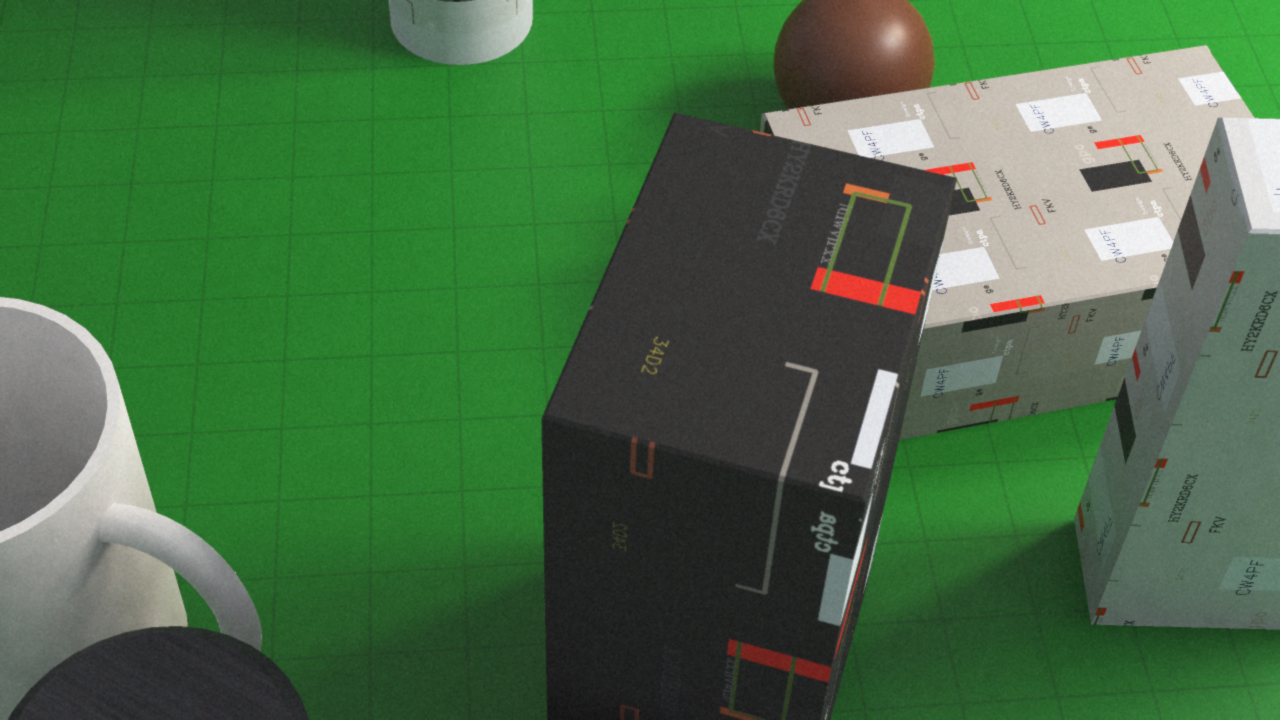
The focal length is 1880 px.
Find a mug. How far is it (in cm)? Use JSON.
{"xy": [93, 523], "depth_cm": 45.6}
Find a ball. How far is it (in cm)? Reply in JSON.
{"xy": [851, 51], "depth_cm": 63.9}
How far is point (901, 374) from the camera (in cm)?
39.1
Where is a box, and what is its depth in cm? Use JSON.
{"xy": [733, 428], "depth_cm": 38.0}
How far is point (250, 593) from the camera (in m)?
0.553
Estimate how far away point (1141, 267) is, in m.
0.571
